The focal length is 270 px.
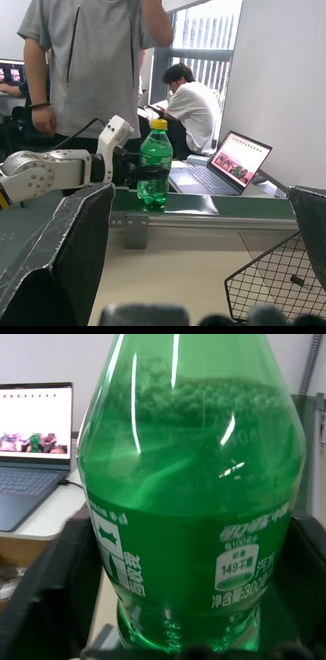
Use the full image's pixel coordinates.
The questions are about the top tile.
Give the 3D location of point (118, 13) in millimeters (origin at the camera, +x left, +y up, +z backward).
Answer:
(155, 527, -945)

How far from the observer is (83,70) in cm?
97.7

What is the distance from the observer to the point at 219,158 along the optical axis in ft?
4.231

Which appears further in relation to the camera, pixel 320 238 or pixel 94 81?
pixel 94 81

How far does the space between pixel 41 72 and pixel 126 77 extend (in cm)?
31.1

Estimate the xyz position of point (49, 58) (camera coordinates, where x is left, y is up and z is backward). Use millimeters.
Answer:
(422, 394, -1024)

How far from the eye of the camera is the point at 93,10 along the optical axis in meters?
0.942

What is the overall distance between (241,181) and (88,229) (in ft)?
3.614

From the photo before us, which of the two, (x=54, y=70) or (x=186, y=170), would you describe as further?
(x=186, y=170)

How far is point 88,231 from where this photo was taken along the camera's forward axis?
0.247 ft

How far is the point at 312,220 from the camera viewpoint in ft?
0.275

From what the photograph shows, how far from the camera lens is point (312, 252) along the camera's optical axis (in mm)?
84

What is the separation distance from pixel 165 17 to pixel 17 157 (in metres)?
0.765

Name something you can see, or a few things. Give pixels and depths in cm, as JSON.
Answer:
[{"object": "green soda bottle", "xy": [155, 151], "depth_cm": 48.0}]

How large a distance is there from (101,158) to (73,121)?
0.650 m

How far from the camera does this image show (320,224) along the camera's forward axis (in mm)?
79

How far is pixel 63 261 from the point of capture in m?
0.062

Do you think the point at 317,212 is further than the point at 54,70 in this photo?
No
